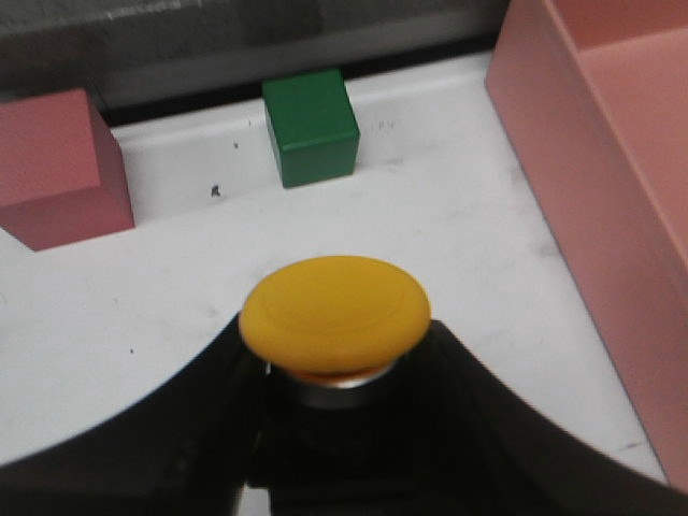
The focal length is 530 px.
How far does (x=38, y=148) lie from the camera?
274 millimetres

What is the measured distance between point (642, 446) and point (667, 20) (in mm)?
303

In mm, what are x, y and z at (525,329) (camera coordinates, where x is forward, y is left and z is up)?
(317, -108, -57)

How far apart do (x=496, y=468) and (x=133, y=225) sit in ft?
0.967

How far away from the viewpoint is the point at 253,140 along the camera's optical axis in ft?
1.156

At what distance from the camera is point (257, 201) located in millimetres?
338

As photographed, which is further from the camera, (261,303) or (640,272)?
(640,272)

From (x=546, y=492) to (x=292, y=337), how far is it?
5.1 centimetres

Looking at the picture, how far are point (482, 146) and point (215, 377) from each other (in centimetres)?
30.7

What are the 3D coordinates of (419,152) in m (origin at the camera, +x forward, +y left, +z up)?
(0.358, -0.051, 0.056)

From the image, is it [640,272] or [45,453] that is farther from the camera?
[640,272]

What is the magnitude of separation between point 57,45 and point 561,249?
308mm

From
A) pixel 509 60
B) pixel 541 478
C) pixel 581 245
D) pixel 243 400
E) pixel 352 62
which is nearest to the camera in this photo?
pixel 541 478

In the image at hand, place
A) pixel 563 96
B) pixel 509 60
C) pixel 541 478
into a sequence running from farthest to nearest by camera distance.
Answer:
pixel 509 60 → pixel 563 96 → pixel 541 478

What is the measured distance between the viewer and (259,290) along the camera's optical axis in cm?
10.9

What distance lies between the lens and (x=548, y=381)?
0.307 metres

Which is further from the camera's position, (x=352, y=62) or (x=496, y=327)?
(x=352, y=62)

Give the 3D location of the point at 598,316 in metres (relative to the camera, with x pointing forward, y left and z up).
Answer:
(0.310, -0.148, -0.048)

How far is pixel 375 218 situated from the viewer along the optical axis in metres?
0.339

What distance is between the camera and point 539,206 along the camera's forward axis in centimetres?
34.7

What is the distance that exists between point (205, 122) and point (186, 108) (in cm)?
1.7

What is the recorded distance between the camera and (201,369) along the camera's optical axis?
93 millimetres

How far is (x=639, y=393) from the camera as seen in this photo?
0.292 m
